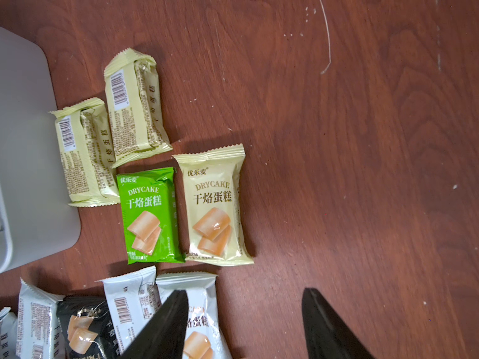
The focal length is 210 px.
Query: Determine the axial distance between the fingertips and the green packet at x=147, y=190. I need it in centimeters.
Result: 8.2 cm
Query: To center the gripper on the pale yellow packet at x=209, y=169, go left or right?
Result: left
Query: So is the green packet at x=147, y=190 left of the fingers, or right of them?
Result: left
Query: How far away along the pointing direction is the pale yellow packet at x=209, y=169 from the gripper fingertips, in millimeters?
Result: 78 mm
